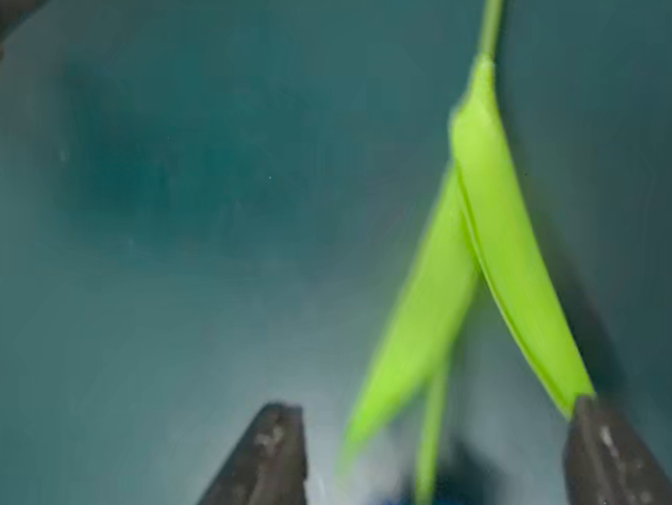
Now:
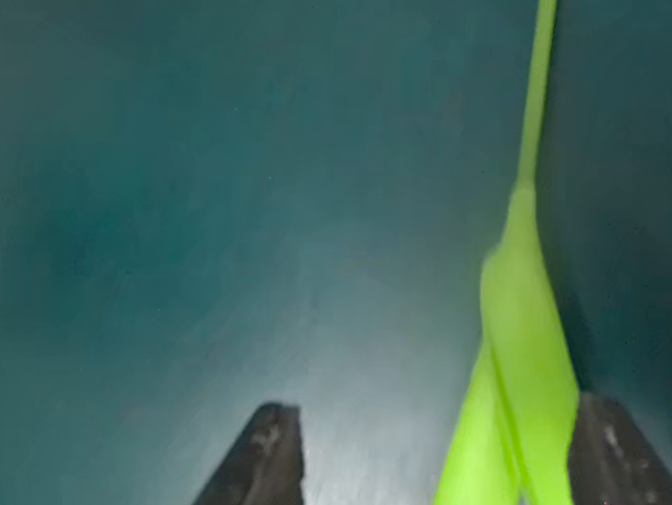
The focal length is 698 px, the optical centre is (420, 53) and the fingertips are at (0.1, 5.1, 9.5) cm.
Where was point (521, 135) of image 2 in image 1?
[483, 27]
